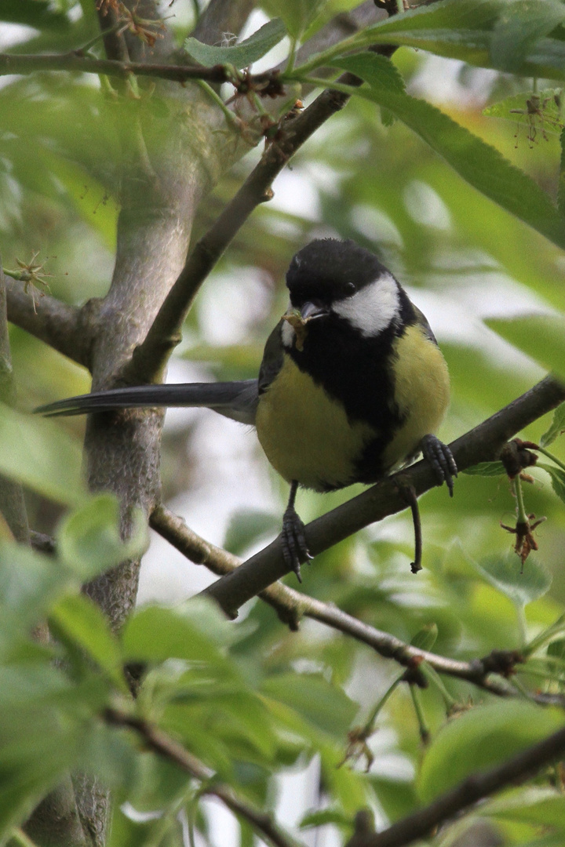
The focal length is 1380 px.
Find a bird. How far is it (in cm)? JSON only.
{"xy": [327, 383], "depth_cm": 34.5}
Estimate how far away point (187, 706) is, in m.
0.20
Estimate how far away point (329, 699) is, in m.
0.19
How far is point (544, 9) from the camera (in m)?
0.21
